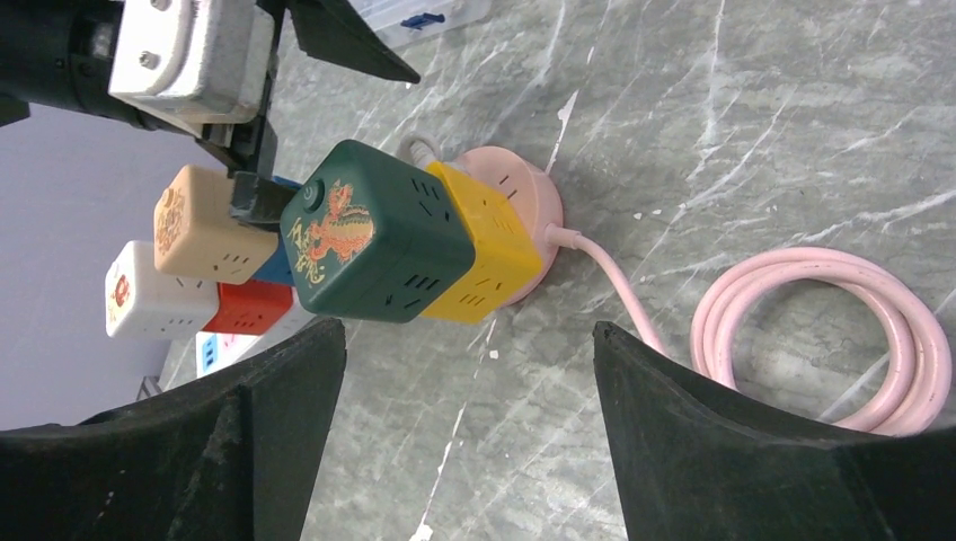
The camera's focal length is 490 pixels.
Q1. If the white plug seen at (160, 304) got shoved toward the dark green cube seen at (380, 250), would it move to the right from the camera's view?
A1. yes

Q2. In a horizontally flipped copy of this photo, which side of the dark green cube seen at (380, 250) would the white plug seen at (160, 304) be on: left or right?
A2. right

